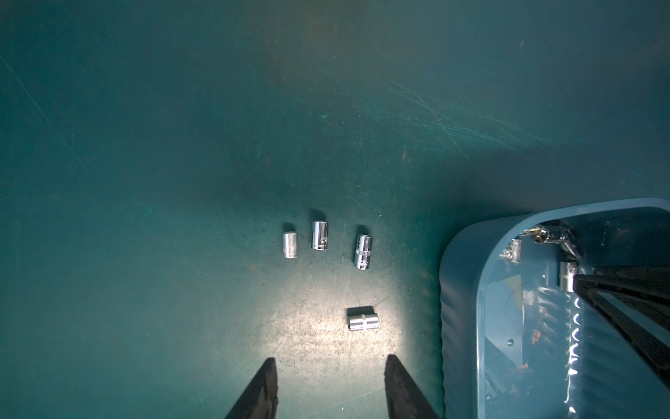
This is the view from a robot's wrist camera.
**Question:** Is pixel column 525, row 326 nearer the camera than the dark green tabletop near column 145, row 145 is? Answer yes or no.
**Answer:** No.

